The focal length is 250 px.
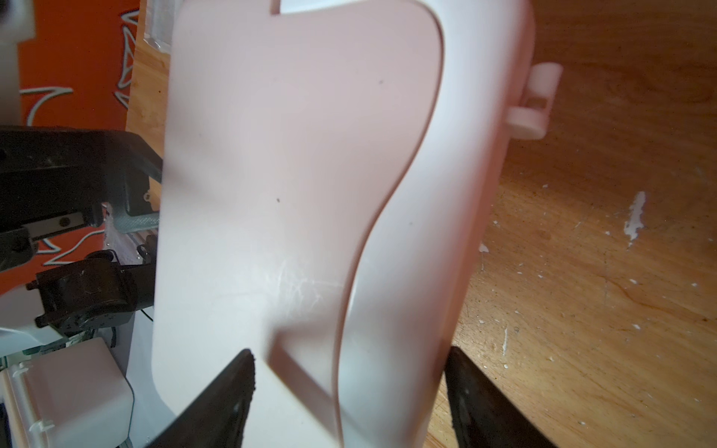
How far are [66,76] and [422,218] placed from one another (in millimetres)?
703

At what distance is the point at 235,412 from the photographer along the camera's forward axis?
0.262 feet

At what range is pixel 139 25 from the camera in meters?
0.467

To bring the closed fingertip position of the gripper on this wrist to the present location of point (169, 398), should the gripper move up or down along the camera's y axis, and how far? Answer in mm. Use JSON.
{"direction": "down", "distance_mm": 42}

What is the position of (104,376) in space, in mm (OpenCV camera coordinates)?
(-547, 327, 555)

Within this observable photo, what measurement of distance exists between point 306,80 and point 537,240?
0.632 feet

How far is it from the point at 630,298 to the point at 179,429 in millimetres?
246

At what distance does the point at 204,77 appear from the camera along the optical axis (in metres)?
0.112

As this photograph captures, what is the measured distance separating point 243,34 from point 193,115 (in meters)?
0.043

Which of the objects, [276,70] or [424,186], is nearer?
[424,186]

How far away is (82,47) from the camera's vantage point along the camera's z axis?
1.493 ft

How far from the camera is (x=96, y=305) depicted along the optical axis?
318mm

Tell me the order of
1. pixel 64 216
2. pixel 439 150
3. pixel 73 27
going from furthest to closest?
pixel 73 27 > pixel 64 216 > pixel 439 150

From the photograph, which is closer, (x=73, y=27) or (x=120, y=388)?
(x=73, y=27)

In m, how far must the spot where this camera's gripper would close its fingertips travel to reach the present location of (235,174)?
0.084

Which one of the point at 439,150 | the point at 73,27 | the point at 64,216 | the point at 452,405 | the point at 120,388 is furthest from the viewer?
the point at 120,388

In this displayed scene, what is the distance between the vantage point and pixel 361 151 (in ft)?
0.249

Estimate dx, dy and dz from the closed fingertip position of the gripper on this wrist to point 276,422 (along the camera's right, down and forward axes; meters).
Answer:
(-0.032, 0.029, 0.011)

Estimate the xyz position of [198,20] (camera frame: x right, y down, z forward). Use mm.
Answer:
(-69, -83, 112)

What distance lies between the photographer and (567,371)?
180 mm

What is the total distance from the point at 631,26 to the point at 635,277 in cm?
14.8

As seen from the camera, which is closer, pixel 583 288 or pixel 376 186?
pixel 376 186

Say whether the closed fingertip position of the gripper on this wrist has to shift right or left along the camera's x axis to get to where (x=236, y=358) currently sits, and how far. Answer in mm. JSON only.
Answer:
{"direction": "left", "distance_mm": 40}

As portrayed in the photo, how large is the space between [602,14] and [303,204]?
0.228 metres

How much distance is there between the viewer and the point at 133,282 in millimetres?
371

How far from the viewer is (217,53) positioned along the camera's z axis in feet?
0.351

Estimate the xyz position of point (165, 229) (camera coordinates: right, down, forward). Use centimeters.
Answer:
(-10.2, 0.5, 13.8)
